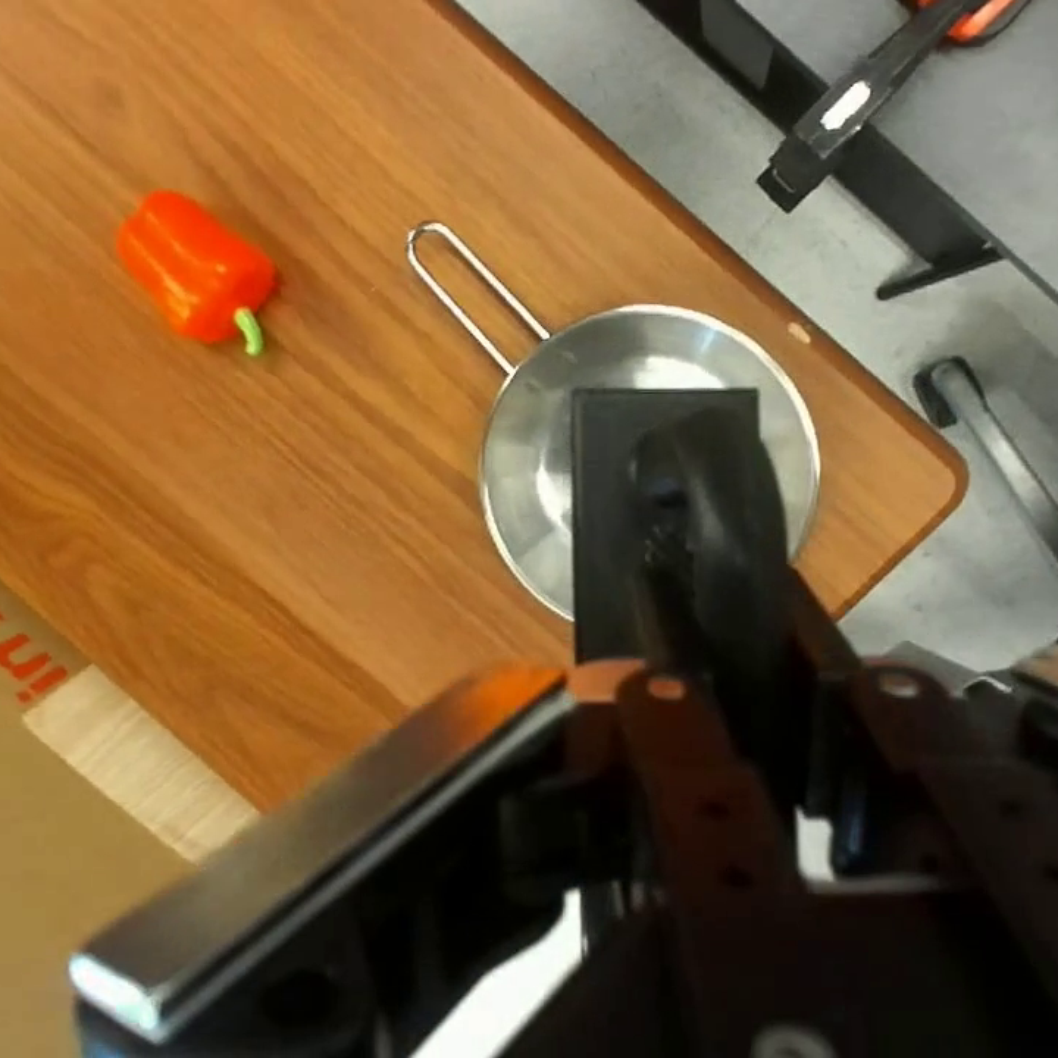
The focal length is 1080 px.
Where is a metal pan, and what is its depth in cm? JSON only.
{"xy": [639, 347], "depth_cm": 44.0}
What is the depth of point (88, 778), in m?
0.53
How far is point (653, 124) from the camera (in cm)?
112.4
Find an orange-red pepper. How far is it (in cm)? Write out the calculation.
Location: (196, 266)
Edges: (126, 222), (256, 320)
Apparent span = √((256 − 126)² + (320 − 222)²) = 163 px
Actual span ≈ 6.4 cm
Depth = focal length × actual span ÷ apparent span = 1080 × 6.4 ÷ 163 = 42.4 cm
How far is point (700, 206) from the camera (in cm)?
113.5
